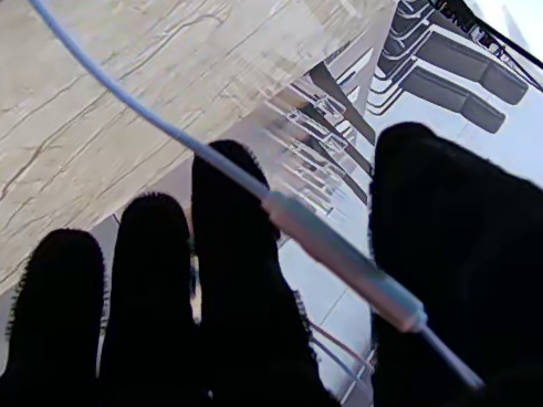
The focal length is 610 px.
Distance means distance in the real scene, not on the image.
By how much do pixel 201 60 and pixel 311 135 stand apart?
0.414 meters

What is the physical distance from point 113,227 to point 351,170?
37.7 centimetres

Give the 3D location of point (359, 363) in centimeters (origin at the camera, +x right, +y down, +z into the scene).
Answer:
(9.3, 16.5, 66.0)

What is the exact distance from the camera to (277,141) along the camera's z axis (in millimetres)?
825

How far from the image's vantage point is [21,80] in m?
0.302

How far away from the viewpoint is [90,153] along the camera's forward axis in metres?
0.432

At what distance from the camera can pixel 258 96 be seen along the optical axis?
684 millimetres

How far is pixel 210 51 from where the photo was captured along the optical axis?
47.7cm

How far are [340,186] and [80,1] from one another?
55.4cm

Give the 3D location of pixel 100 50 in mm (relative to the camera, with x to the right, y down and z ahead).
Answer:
(-100, -89, 343)

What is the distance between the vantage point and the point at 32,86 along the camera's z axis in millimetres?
314

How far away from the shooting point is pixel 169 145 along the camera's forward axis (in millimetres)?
557

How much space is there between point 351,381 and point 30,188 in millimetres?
395

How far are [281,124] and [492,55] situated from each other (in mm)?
599

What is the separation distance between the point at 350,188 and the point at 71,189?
0.451m

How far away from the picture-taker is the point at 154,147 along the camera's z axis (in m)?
0.530

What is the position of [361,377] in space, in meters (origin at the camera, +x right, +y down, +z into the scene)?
(0.092, 0.177, 0.652)

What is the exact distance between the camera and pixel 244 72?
58.2 centimetres

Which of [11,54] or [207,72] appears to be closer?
[11,54]
